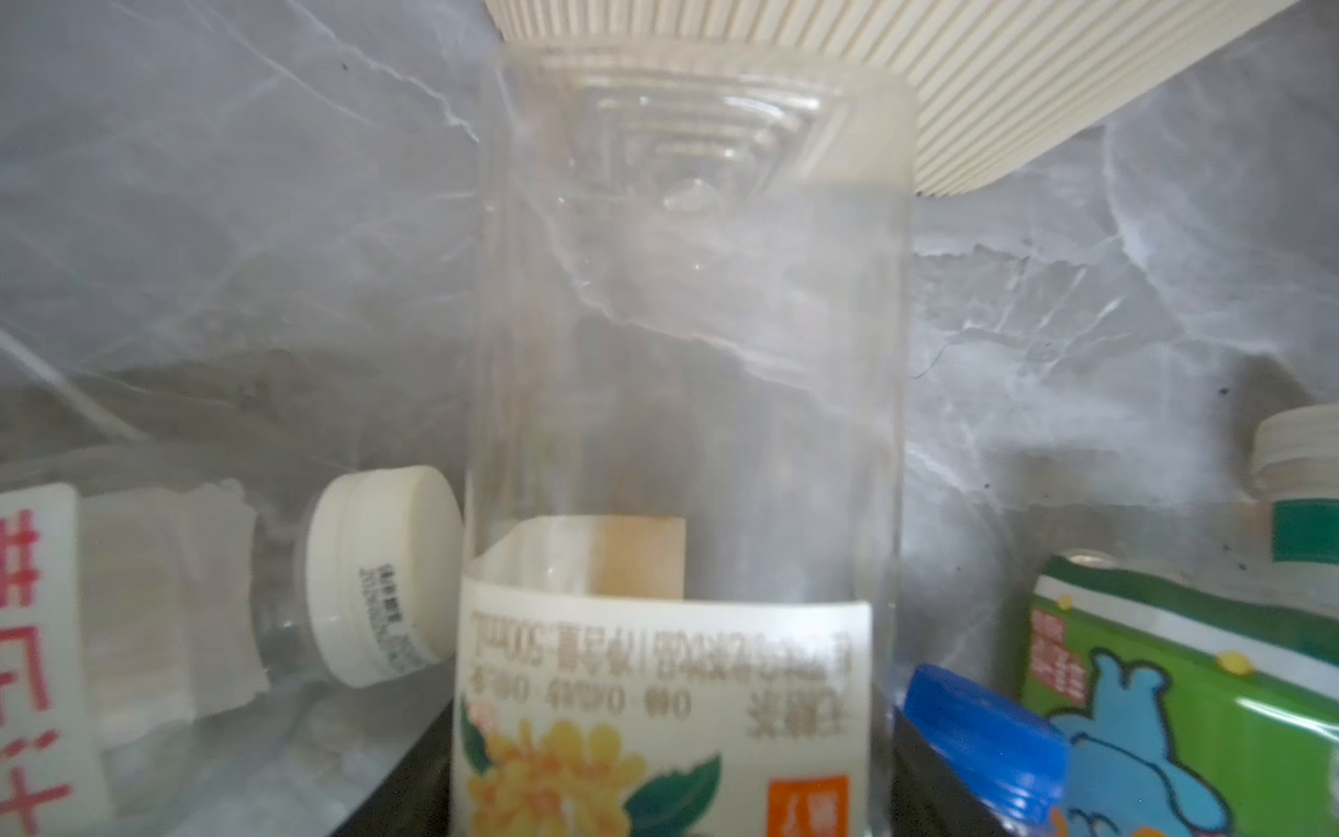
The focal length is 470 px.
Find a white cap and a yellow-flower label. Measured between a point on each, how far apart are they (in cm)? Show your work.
White cap: pixel (388, 533), depth: about 8.6 cm
Yellow-flower label: pixel (648, 719), depth: about 5.4 cm
Offset across the image: about 5.0 cm
Depth offset = 8.6 - 5.4 = 3.2 cm
Total distance = sqrt(offset across the image^2 + depth offset^2) = sqrt(5.0^2 + 3.2^2) = 5.9 cm
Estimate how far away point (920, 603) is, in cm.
14.4
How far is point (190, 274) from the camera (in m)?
0.121
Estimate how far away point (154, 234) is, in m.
0.120
